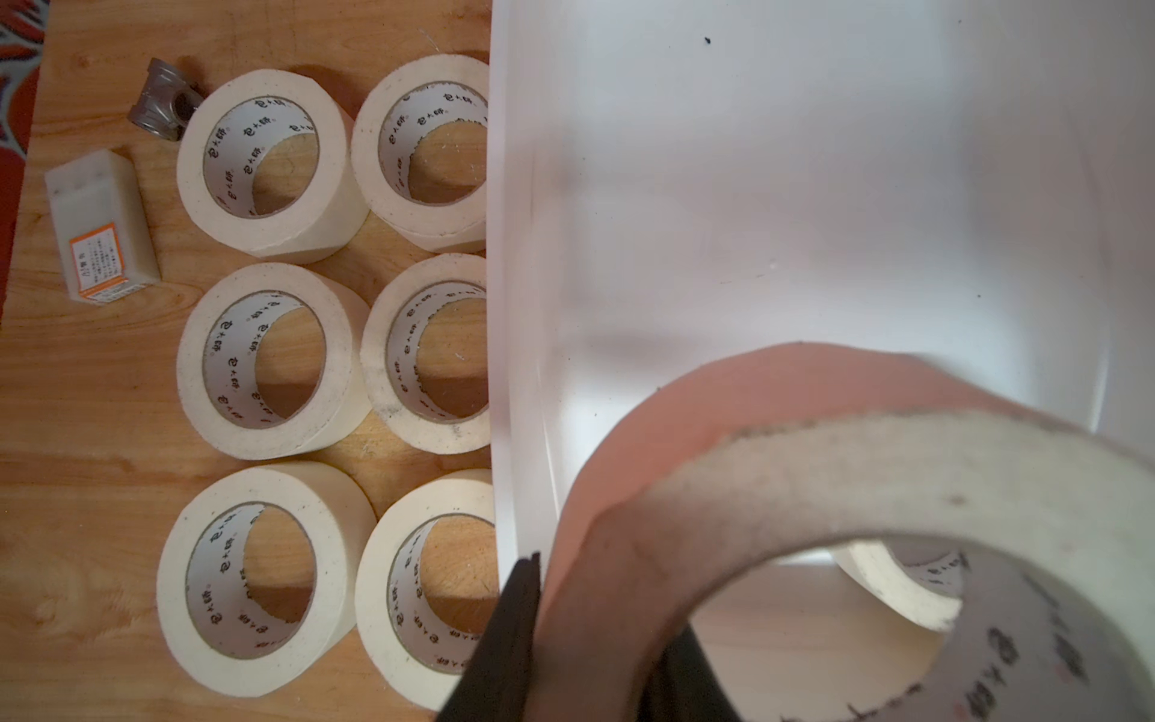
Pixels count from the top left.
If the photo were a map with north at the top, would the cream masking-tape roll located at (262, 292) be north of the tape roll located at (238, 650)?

yes

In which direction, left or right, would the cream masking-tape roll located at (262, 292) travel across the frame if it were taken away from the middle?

left

